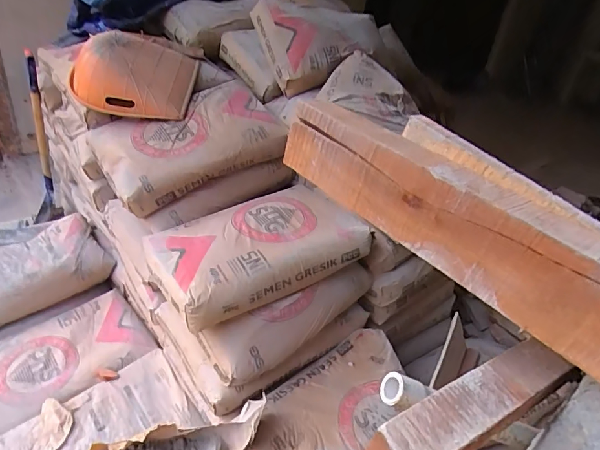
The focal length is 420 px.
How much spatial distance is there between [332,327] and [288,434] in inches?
14.21

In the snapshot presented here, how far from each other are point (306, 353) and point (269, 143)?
0.70m

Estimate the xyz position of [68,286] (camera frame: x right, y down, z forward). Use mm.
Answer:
(-902, 241, 1595)

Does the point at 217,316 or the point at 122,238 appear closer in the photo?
the point at 217,316

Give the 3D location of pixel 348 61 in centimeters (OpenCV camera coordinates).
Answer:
(18.4, -61.8, 159.9)

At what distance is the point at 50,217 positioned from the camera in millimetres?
2493

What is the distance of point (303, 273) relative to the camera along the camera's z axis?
1166 millimetres

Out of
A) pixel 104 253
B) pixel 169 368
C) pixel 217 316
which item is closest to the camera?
pixel 217 316

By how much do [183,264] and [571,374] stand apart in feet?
3.01

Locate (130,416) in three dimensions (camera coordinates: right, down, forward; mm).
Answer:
(-528, 597, 1289)

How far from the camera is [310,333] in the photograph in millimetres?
1216

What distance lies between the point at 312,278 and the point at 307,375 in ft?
1.01

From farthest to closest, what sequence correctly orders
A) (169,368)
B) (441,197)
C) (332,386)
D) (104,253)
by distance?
(104,253)
(169,368)
(332,386)
(441,197)

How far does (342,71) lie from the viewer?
160.7 cm

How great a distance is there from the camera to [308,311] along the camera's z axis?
121.5 centimetres

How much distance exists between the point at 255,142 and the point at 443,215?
121.1cm

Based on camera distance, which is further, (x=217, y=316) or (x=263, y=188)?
(x=263, y=188)

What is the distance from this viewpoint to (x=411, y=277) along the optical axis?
1.48 m

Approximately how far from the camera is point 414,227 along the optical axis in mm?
289

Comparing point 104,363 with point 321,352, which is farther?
point 104,363

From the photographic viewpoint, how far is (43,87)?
1.85 meters

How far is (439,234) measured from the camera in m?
0.28

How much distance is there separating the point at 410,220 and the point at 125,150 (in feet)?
4.05
